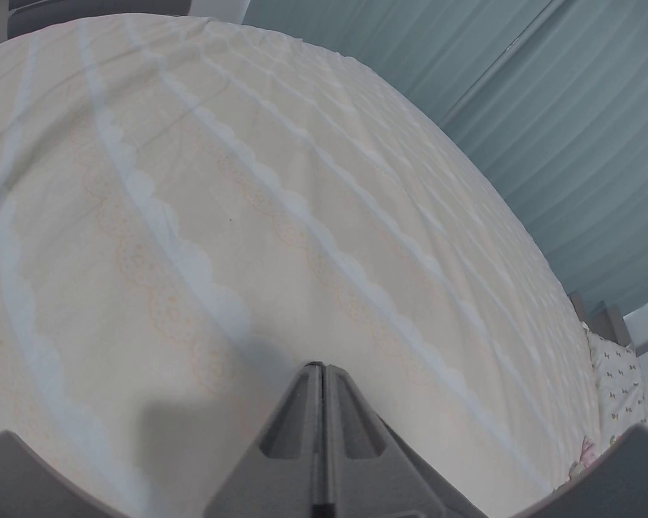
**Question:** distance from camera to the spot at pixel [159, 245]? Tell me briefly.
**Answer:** It's about 92 millimeters away.

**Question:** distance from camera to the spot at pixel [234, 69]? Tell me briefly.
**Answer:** It's about 216 millimeters away.

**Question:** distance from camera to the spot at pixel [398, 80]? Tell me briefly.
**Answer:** It's about 982 millimeters away.

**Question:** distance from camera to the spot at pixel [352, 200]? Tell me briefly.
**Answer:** It's about 183 millimeters away.

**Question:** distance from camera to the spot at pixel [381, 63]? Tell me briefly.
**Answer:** It's about 981 millimeters away.

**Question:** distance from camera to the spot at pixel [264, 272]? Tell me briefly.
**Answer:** It's about 114 millimeters away.

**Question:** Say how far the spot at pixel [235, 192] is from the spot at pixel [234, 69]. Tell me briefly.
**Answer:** ~218 millimeters

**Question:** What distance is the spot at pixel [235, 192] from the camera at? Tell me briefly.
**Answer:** Estimated at 129 millimeters.

